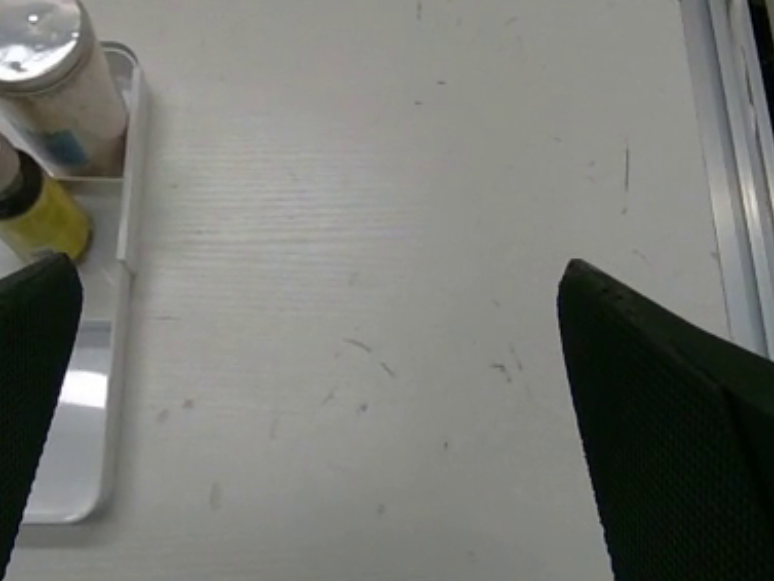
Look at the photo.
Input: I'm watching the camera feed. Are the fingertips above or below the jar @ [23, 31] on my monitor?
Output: below
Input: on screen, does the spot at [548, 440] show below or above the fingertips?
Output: below
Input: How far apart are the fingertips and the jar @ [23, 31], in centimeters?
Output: 25.7 cm
